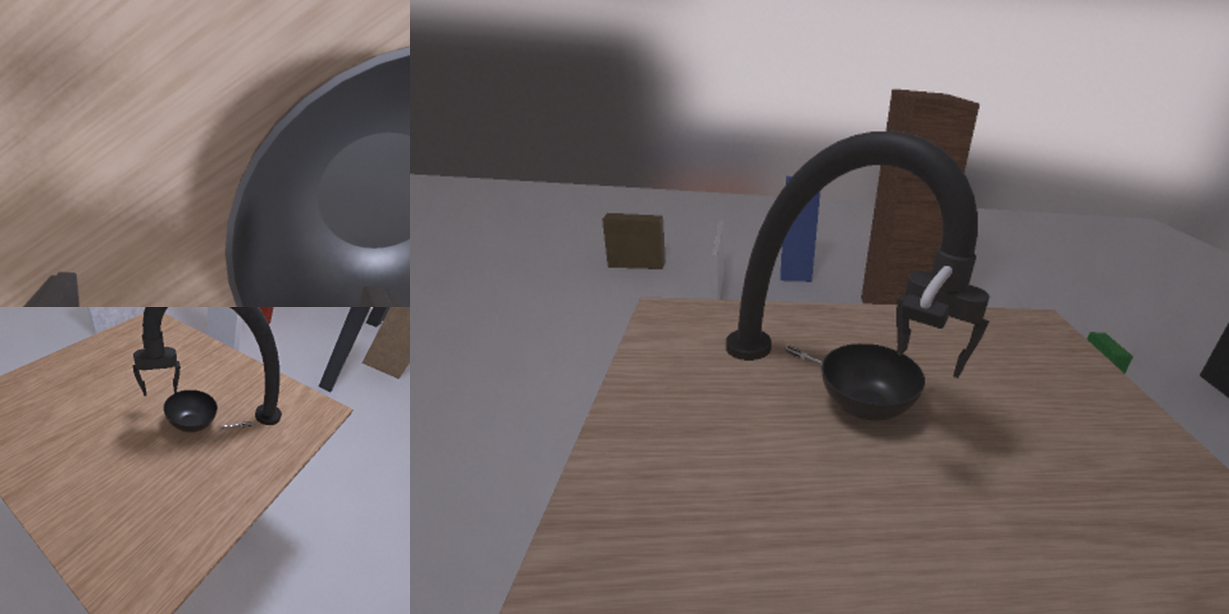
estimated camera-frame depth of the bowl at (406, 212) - 260 millimetres.
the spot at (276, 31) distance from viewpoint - 238 millimetres.
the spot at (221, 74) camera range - 245 millimetres.
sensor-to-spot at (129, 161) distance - 262 millimetres.
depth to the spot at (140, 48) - 243 millimetres.
